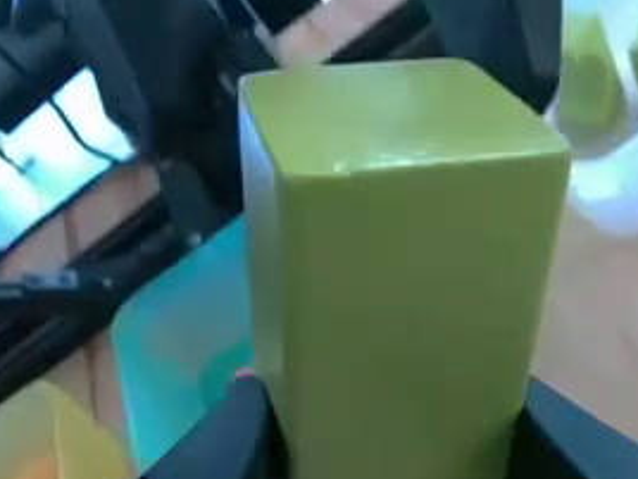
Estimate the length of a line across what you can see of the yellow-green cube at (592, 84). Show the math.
Actual span ~ 6.2 cm
Opposite edges: (588, 132), (598, 18)
Span in pixels = sqrt((598 - 588)**2 + (132 - 18)**2) = 114 px
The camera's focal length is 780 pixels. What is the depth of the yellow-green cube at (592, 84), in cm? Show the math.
Distance from the camera = focal length * actual span / span in pixels = 780 * 6.2 / 114 = 42.4 cm
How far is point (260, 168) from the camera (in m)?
0.082
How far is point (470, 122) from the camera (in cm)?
8.0
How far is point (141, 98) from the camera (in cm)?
8.7
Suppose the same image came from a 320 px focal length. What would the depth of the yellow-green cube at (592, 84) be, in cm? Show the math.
Distance from the camera = focal length * actual span / span in pixels = 320 * 6.2 / 114 = 17.4 cm
